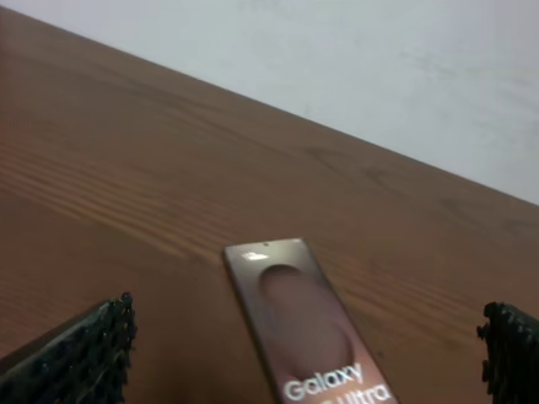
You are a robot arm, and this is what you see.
the phone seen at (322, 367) gripper-relative location:
Right by 0.1 inches, then down by 6.1 inches, then forward by 4.5 inches.
